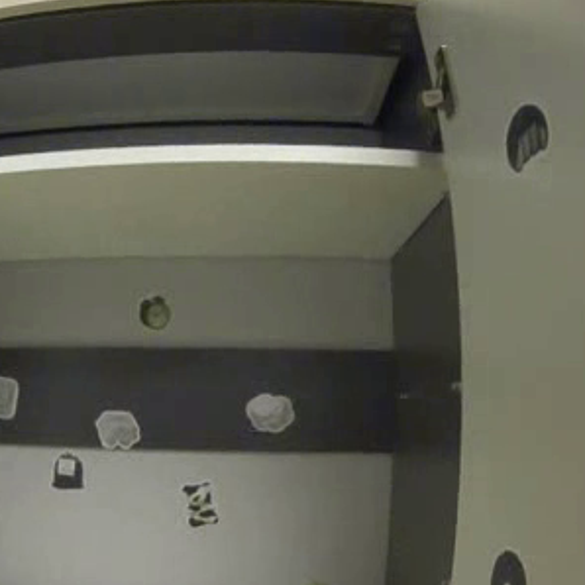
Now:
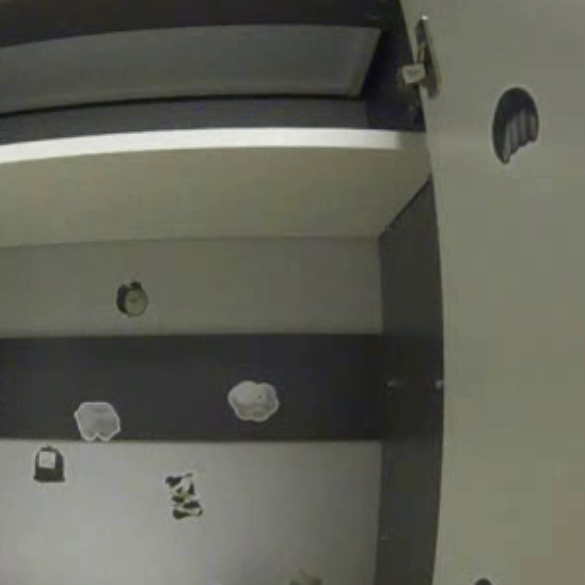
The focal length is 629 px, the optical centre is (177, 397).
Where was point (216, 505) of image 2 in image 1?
[232, 514]
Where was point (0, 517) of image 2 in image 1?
[17, 523]
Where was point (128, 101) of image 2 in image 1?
[156, 123]
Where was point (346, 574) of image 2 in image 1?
[357, 583]
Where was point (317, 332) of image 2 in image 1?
[332, 348]
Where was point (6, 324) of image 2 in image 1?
[30, 334]
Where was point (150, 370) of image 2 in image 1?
[170, 381]
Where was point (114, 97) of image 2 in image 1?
[143, 119]
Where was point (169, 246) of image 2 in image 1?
[191, 263]
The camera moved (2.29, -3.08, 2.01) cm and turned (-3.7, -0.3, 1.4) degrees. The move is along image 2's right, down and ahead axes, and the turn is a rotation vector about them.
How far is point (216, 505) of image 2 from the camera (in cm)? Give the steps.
Match in image 1: (232, 514)
Lens distortion: too large to triangulate
Estimated depth ≈ 64.4 cm
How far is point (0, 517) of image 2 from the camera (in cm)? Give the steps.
Match in image 1: (17, 523)
Lens distortion: too large to triangulate
Estimated depth ≈ 67.0 cm
